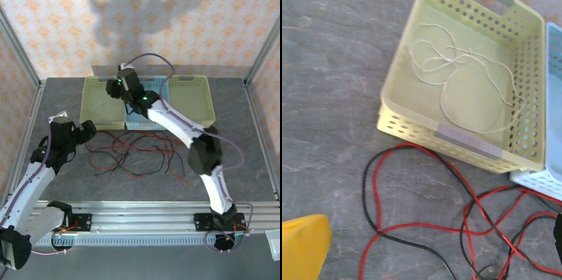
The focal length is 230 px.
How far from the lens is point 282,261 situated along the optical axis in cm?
7.3

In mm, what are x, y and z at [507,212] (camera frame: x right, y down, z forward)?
(122, 103, 318)

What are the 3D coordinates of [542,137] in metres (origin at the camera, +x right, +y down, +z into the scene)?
(0.154, -0.003, 0.283)

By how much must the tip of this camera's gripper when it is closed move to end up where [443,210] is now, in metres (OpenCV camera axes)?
(0.021, 0.055, 0.199)

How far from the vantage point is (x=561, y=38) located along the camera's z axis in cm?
39.7

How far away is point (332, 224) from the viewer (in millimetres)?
247

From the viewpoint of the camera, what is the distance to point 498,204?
32.2cm

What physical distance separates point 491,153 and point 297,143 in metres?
0.215

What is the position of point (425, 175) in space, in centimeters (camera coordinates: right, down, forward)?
(0.5, 4.7, 30.0)

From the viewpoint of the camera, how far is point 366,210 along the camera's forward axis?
0.260 meters

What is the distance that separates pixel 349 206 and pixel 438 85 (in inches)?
8.39

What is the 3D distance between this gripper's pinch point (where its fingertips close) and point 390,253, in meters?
0.190

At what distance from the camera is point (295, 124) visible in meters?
0.270

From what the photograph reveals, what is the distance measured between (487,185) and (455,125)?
0.325 ft

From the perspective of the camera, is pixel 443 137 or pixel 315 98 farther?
pixel 315 98

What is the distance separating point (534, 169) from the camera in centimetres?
26.1

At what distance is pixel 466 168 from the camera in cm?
32.5

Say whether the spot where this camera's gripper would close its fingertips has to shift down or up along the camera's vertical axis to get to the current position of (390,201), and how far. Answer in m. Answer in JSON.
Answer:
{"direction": "down", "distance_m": 0.037}

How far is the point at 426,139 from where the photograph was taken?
0.920ft

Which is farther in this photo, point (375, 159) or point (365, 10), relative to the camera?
point (365, 10)

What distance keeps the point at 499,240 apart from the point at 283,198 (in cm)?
26.4

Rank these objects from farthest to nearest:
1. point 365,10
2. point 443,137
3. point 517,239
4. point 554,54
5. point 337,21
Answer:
point 554,54, point 365,10, point 337,21, point 517,239, point 443,137

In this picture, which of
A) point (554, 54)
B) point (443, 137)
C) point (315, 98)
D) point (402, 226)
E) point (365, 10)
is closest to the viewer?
point (443, 137)

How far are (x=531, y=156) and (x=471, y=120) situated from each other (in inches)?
4.17

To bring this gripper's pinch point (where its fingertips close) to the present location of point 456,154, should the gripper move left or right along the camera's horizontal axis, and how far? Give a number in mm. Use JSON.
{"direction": "right", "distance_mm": 38}

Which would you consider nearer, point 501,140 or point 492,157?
point 492,157

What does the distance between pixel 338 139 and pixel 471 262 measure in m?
0.223
